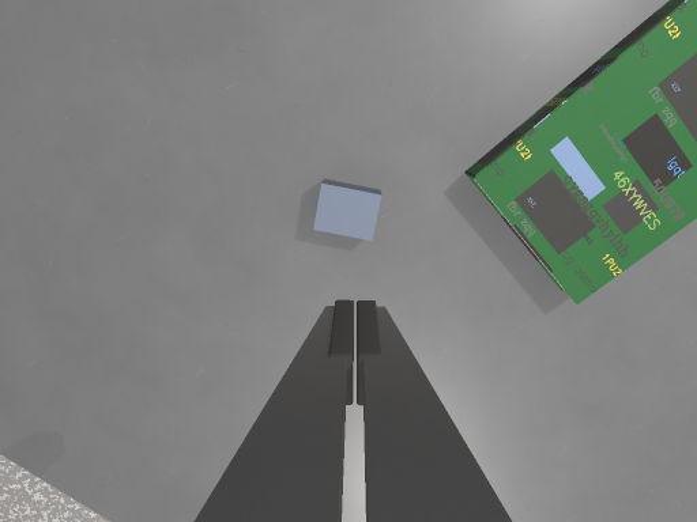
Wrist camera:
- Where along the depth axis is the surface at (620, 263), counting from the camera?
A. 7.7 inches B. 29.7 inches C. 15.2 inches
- C
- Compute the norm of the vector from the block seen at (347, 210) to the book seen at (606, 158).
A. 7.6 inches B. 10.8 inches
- A
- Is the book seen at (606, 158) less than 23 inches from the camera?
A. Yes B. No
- A
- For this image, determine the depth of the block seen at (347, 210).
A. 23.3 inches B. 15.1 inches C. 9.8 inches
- B
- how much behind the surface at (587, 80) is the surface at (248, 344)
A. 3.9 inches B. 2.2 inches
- A
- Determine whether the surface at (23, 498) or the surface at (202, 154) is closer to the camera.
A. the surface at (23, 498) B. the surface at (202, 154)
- B
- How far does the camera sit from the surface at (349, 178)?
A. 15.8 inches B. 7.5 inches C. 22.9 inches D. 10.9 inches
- A
